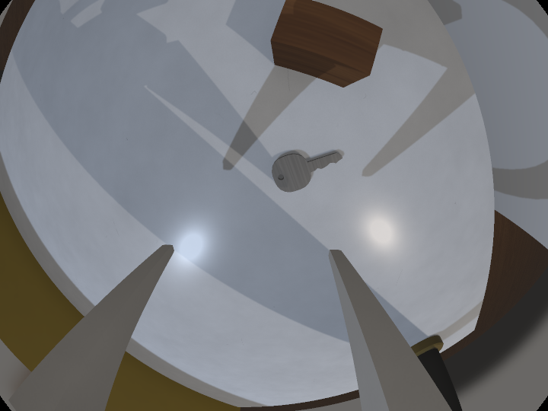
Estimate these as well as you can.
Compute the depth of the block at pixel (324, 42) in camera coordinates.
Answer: 6.9 centimetres
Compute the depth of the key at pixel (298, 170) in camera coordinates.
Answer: 13.5 centimetres
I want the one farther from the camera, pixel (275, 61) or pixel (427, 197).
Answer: pixel (427, 197)
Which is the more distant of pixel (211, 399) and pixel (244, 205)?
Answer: pixel (211, 399)
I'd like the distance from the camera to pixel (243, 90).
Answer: 11.8 centimetres
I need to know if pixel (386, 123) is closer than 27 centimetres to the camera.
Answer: yes
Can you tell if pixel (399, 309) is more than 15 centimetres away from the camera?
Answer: yes
